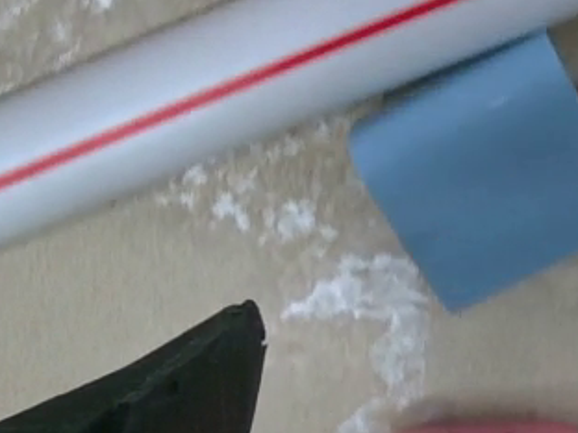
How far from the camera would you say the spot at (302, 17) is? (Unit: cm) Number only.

14.0

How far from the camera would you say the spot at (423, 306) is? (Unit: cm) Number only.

18.4

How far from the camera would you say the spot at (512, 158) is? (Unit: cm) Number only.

13.7

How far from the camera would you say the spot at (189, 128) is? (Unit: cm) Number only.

15.1

